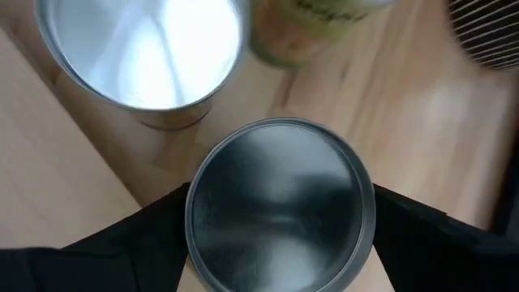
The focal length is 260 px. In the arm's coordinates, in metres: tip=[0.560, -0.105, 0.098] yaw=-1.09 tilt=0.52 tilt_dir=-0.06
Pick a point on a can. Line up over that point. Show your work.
Can: at (280, 203)
Spot straight below the gripper: (282, 192)
Offset right in the picture ≈ -0.007 m
Offset up in the picture ≈ -0.002 m
Picture right, in the arm's axes = (cos(yaw), sin(yaw)) = (cos(-1.09), sin(-1.09)) = (0.462, -0.887)
Picture up, in the arm's axes = (-sin(yaw), cos(yaw)) = (0.887, 0.462)
Move = offset right · picture right + offset up · picture up = -0.007 · (0.462, -0.887) + (-0.002) · (0.887, 0.462) = (-0.005, 0.005) m
Goal = tip + move = (0.560, -0.105) + (-0.005, 0.005) = (0.555, -0.100) m
Length of the move = √((-0.005)² + 0.005²) = 0.007 m
Already lined up (within 0.02 m)? 0.007 < 0.02, so yes
